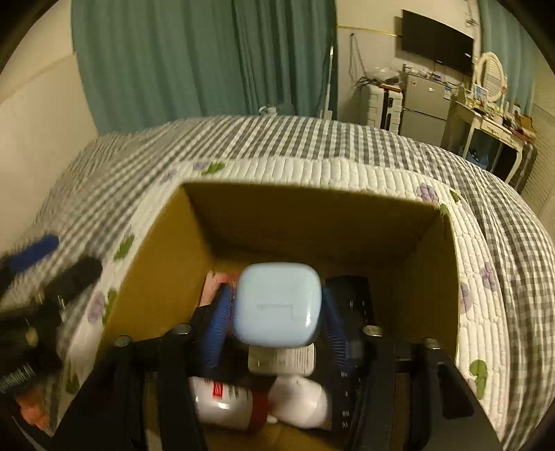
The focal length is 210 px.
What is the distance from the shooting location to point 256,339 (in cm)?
9.8

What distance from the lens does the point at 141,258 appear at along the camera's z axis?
138 millimetres

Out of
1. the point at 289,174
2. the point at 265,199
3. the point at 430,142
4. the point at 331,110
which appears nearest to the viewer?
the point at 265,199

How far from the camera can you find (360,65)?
4.408ft

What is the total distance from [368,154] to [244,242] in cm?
26.6

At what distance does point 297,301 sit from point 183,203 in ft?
0.45

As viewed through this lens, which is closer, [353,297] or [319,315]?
[319,315]

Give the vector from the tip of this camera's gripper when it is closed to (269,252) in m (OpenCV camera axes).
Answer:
(-0.011, -0.015, 0.107)

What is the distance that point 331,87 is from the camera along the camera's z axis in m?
1.60

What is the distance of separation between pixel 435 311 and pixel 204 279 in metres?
0.23

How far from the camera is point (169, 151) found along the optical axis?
0.39 m

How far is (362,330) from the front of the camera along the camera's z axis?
0.07 metres

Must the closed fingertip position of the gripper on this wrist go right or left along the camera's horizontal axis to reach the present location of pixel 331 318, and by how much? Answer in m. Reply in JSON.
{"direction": "right", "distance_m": 0.024}

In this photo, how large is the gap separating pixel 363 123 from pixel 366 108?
14.8 centimetres

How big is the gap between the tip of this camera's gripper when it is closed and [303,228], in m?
0.07

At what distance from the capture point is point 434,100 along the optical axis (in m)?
1.06

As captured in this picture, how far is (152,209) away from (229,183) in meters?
0.21

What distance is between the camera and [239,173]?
0.33m

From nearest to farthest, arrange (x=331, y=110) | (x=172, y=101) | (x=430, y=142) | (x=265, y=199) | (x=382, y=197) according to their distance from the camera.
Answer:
(x=382, y=197) → (x=265, y=199) → (x=172, y=101) → (x=430, y=142) → (x=331, y=110)

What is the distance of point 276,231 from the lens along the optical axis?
19.8 centimetres

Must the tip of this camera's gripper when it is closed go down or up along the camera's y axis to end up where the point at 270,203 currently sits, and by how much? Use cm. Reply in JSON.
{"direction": "up", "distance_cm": 6.0}

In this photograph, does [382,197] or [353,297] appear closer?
[382,197]

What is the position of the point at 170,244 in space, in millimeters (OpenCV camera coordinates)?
(-94, 10, 171)

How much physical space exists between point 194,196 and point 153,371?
15.5cm

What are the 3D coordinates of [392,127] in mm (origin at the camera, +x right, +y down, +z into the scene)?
(886, -819, 1334)

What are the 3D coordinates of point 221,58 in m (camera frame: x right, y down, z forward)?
(-0.477, -1.464, 1.305)

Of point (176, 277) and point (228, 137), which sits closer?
point (176, 277)
